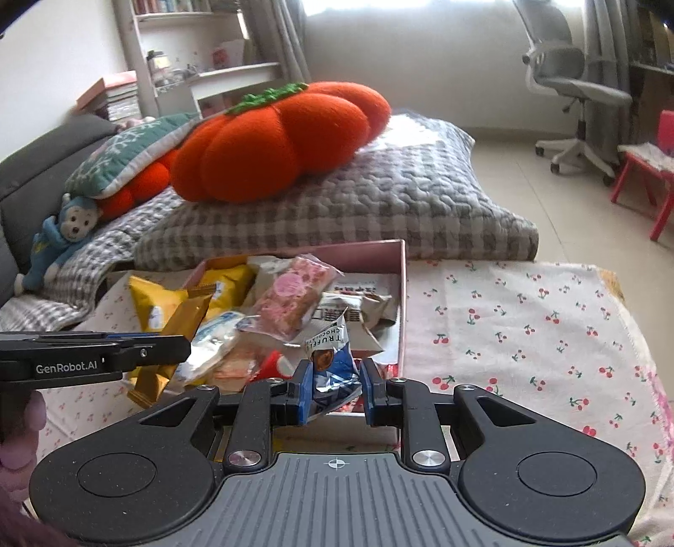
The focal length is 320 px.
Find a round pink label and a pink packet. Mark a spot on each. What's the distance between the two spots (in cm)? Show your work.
Round pink label: at (289, 283), depth ≈ 28.8 cm
Pink packet: at (286, 306), depth ≈ 27.6 cm
Difference in the image plane ≈ 2.0 cm
Depth difference = 28.8 − 27.6 = 1.2 cm
Straight-line distance = √(difference in the image plane² + depth difference²) = √(2.0² + 1.2²) = 2.3 cm
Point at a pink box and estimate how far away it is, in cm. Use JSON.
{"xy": [368, 257], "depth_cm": 33.1}
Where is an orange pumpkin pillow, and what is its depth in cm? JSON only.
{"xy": [244, 154], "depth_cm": 35.4}
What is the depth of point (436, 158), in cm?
43.4
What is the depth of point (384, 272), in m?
0.333
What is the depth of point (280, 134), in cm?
35.2
